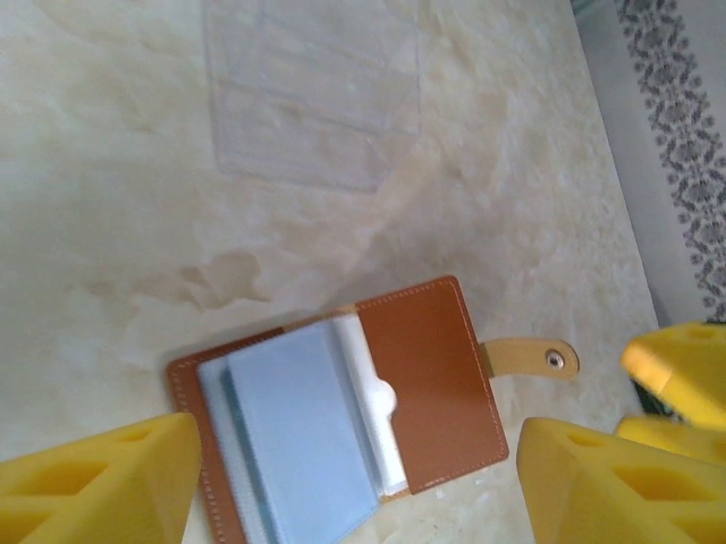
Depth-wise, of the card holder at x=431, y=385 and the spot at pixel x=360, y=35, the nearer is the card holder at x=431, y=385.
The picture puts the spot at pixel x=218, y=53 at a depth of 0.235 m.
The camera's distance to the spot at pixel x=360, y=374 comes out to 0.231 m.
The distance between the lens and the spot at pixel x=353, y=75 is 0.301 m.
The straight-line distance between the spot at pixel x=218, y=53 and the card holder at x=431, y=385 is 0.209 m.
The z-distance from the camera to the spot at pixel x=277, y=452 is 0.191 m.
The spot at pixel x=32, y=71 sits 0.176 m from the camera.
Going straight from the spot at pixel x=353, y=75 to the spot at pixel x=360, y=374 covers 0.199 m.
